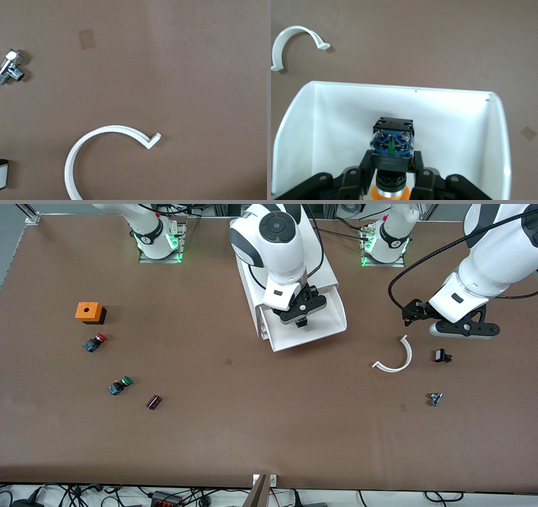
distance from camera to the point at x=97, y=100?
1) 0.155 m
2) 0.288 m
3) 0.083 m
4) 0.534 m
4) 0.534 m

Find the distance between the white curved strip seen at x=70, y=166 and the point at x=45, y=51.
1) 0.308 m
2) 0.189 m
2) 0.189 m

Need depth of the white curved strip seen at x=70, y=166 from the camera.
1) 0.145 m
2) 0.223 m
3) 0.531 m
4) 0.344 m
3) 0.531 m

Tell me how far into the scene the point at x=45, y=51 sits, measured from the camera.
1) 0.539 m
2) 0.259 m
1) 0.539 m

Tell me the distance between the camera and the point at x=88, y=141.
1) 0.068 m
2) 0.136 m
3) 0.538 m
4) 0.271 m
3) 0.538 m

